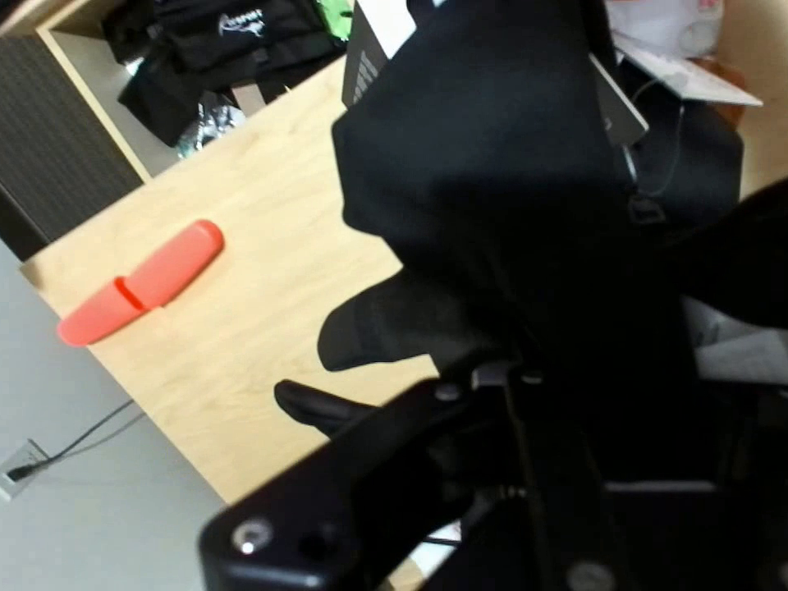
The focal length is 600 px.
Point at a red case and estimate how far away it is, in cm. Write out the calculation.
Position in the image: (171, 268)
Opposite edges: (132, 271), (158, 308)
Span in the image = √((158 - 132)² + (308 - 271)²) = 45 px
Real span ≈ 4.3 cm
Depth = focal length · real span / span in the image = 600 · 4.3 / 45 = 57.3 cm
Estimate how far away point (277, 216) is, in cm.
55.3
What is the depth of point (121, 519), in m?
1.290
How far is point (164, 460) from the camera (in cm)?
148.1
